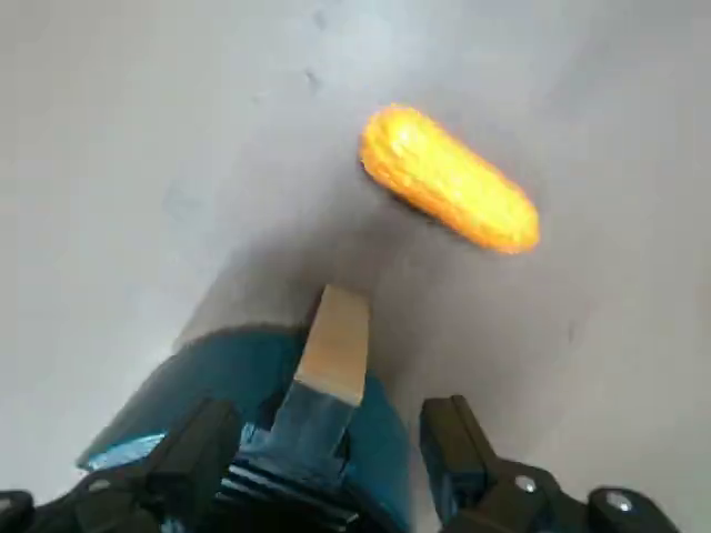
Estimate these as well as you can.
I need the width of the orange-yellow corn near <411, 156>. 4 centimetres
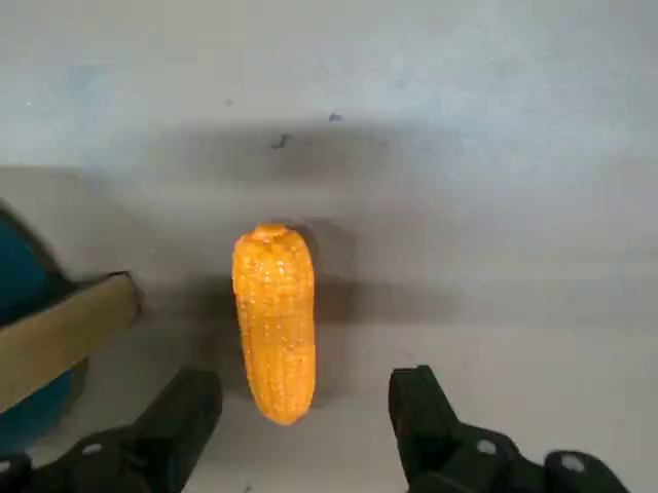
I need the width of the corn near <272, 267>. 4 centimetres
